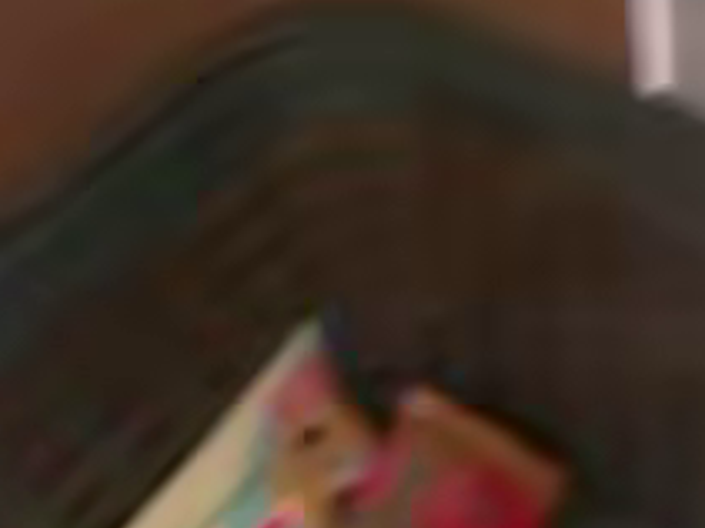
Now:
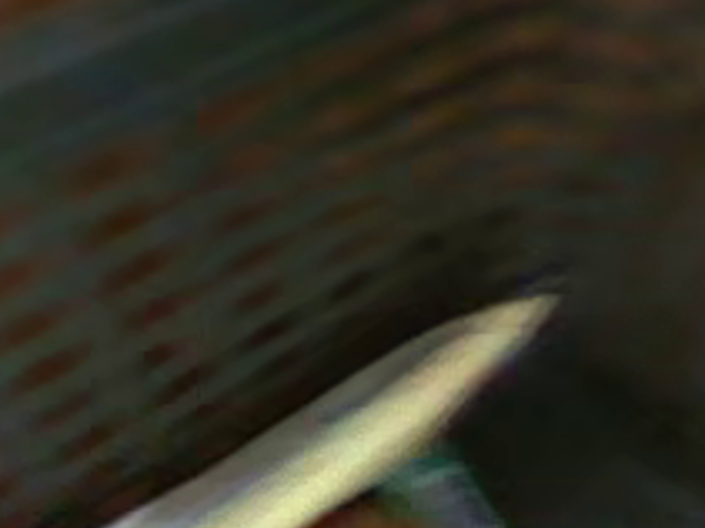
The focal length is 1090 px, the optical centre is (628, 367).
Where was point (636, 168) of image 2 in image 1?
[460, 262]
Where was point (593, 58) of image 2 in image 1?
[383, 185]
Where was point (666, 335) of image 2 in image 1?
[548, 394]
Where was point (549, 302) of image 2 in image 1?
[449, 399]
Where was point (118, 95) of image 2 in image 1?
out of view
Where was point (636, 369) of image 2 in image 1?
[543, 432]
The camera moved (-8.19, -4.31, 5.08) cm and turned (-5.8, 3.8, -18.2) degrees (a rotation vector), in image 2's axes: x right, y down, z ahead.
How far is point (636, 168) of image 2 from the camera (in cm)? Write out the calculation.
In image 1: (460, 262)
Lens distortion: small
Without the rotation = (460, 262) rotated by (5.8, -3.8, 18.2) degrees = (443, 89)
Shift in x = 443 - 636 = -193 px
Pixels from centre = 443 - 628 = -185 px
Depth = (focal length * move right - pixels from centre * move ahead) / shift = (1090 * (-8.19) - (-185) * 5.08) / (-193) = (-8927.1 - (-939.8)) / (-193) = -7987.3 / (-193) = 41.4 cm
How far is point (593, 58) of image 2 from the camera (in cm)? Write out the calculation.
In image 1: (383, 185)
Lens distortion: small
Without the rotation = (383, 185) rotated by (5.8, -3.8, 18.2) degrees = (390, -16)
Shift in x = 390 - 593 = -203 px
Pixels from centre = 390 - 628 = -238 px
Depth = (focal length * move right - pixels from centre * move ahead) / shift = (1090 * (-8.19) - (-238) * 5.08) / (-203) = (-8927.1 - (-1209.04)) / (-203) = -7718.06 / (-203) = 38.0 cm
